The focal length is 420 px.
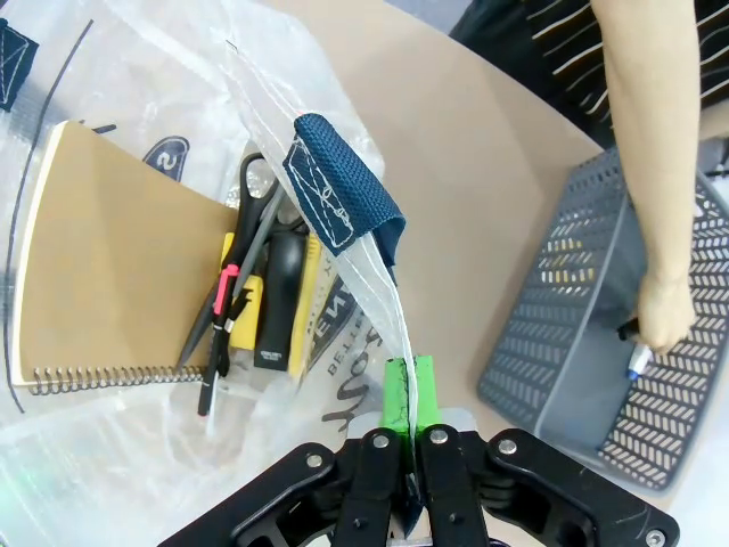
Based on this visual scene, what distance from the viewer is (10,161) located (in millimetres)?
331

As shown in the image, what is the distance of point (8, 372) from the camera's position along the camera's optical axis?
320mm

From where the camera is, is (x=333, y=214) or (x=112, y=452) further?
(x=112, y=452)

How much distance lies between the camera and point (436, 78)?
1.255ft

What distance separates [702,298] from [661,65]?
0.281 metres

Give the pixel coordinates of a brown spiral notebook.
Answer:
[114, 267]

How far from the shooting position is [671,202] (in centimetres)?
22.9

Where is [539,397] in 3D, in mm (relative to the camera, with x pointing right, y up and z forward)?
(127, -78, 266)

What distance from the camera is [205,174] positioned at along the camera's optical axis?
0.360 m

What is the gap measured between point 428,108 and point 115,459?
46.3 cm

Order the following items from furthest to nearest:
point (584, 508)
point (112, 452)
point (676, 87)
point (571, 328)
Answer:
point (112, 452), point (571, 328), point (676, 87), point (584, 508)

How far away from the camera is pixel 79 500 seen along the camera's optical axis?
32.7 cm

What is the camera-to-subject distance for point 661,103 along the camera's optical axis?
197 mm

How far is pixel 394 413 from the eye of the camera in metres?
0.120

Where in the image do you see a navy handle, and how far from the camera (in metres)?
(341, 187), 0.137 metres

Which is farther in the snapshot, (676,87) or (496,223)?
(496,223)

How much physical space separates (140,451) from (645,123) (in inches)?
19.42

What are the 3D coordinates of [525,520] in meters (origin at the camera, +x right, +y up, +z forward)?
(0.043, -0.060, 0.089)

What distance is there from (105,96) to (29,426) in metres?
0.361
